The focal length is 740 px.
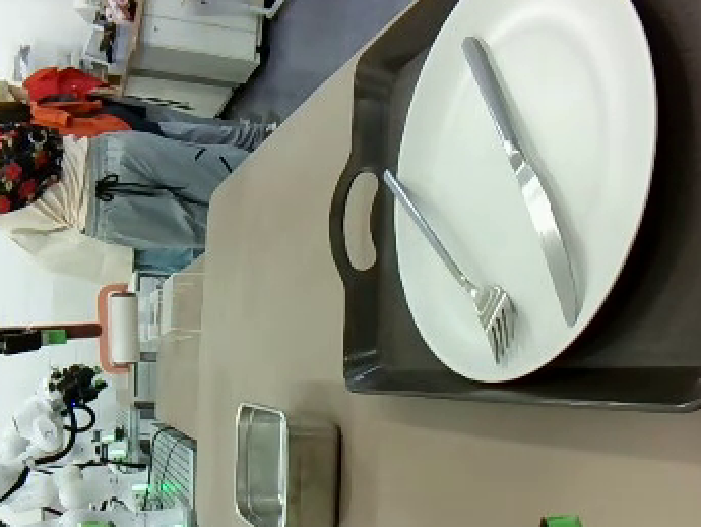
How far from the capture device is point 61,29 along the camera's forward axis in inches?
170.69

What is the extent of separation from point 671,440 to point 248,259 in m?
0.774

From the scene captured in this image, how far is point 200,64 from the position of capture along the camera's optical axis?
13.433 ft

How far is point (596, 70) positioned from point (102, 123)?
367.4 centimetres

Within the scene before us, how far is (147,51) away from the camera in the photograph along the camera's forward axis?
387.9 centimetres

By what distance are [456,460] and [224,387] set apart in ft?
2.196

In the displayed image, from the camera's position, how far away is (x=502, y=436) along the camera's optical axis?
43.7 centimetres

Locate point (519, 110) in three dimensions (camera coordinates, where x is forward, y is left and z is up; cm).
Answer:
(43.4, -10.2, 9.4)

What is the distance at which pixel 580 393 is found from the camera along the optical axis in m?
0.340

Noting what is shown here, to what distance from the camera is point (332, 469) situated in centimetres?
64.7

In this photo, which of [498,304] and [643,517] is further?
[498,304]

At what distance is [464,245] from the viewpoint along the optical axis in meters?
0.472

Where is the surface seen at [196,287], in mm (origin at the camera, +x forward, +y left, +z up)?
(2258, 480, -72)

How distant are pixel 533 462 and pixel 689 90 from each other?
22.2 cm

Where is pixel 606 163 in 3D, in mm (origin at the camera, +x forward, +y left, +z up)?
(354, -128, 52)

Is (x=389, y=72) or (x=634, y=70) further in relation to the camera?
(x=389, y=72)

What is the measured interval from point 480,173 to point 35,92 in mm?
3971

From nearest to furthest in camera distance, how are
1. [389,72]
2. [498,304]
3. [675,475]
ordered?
[675,475] → [498,304] → [389,72]

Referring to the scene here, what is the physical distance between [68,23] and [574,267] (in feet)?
15.376

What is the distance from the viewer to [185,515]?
2142 mm

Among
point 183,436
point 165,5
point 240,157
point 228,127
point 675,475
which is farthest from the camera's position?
point 228,127

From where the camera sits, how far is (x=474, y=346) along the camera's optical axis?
0.438 m
